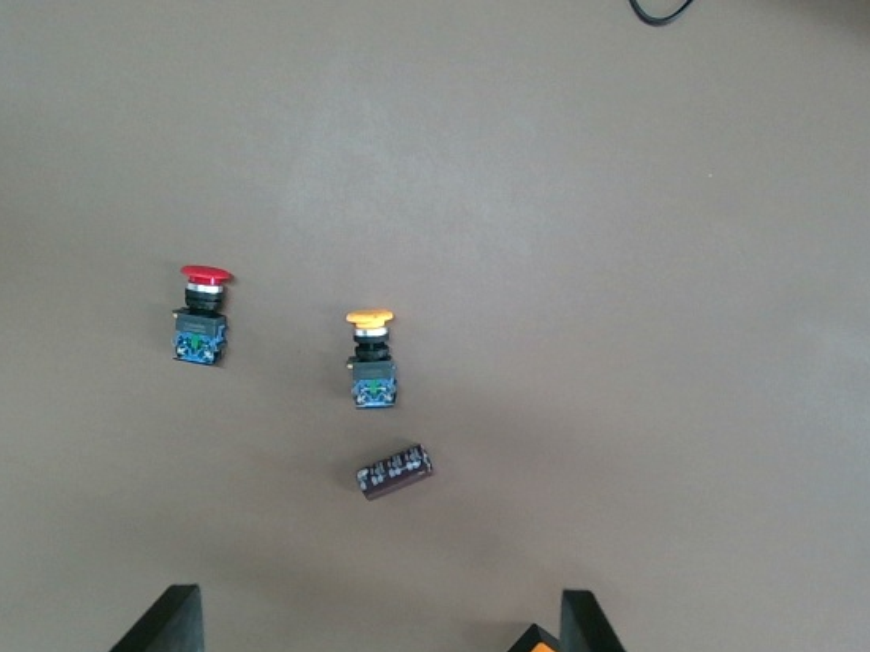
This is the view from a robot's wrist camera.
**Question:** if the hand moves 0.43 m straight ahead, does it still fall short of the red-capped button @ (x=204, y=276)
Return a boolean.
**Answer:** false

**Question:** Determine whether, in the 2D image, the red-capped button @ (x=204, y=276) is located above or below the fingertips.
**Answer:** above

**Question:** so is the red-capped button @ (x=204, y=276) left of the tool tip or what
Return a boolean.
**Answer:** true

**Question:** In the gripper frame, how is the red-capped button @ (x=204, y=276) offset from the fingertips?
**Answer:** left by 0.165 m; up by 0.106 m; forward by 0.341 m

